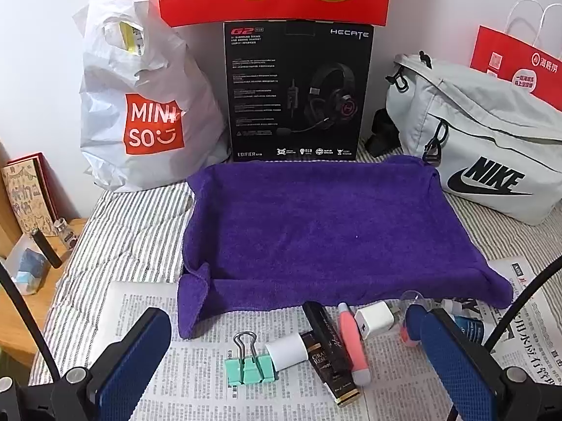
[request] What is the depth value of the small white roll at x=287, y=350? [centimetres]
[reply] Close to 24.3 cm.
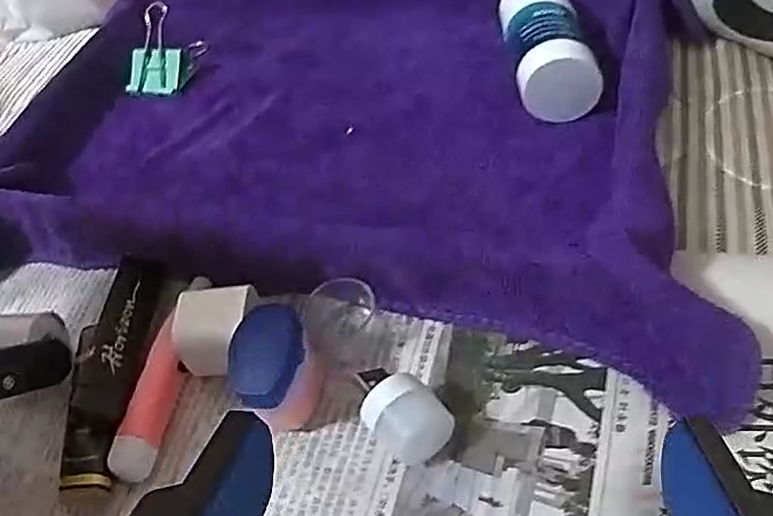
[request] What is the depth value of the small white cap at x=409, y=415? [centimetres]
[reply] Close to 21.0 cm.
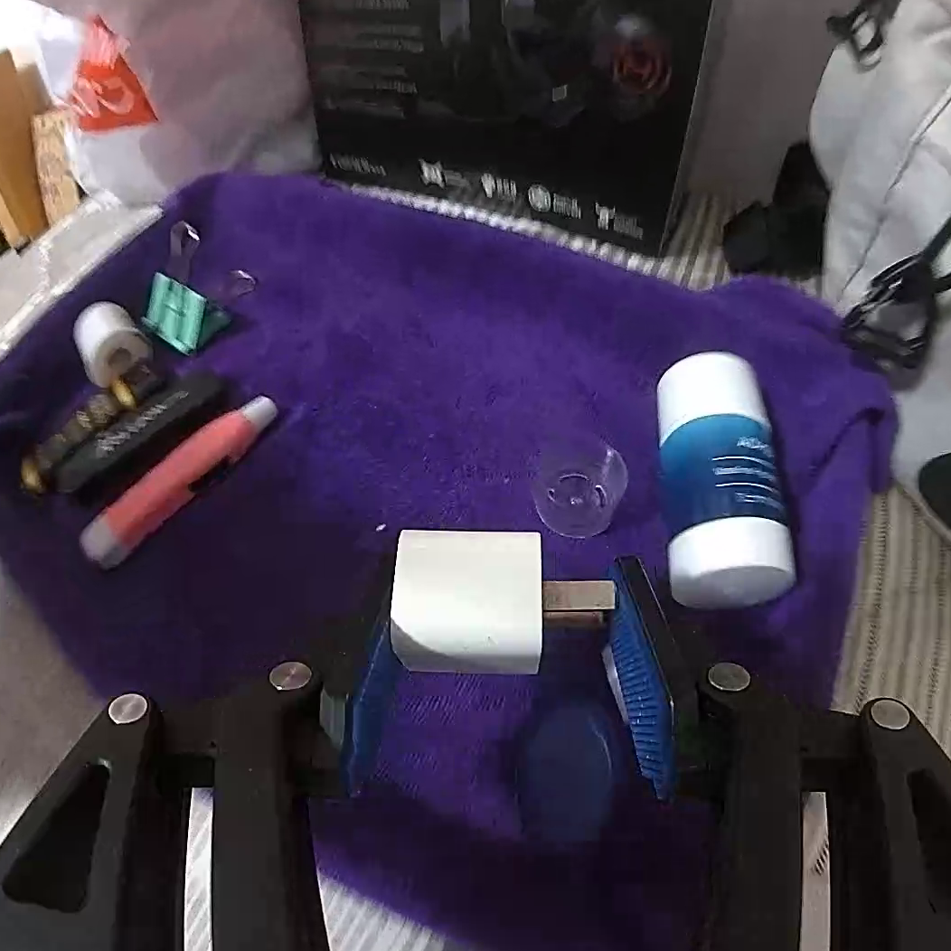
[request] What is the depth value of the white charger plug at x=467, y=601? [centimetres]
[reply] Close to 9.9 cm.
